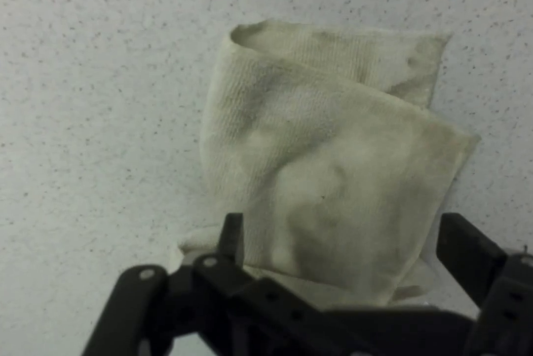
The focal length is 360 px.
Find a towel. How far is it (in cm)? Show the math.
Location: (334, 158)
Edge pixels: (201, 137), (450, 183)
Apparent size = sqrt((450 - 201)^2 + (183 - 137)^2) = 253 px
Actual size: about 15.0 cm
Distance = focal length * actual size / apparent size = 360 * 15.0 / 253 = 21.3 cm
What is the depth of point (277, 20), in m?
0.185
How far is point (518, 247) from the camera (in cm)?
24.1
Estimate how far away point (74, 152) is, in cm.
22.0
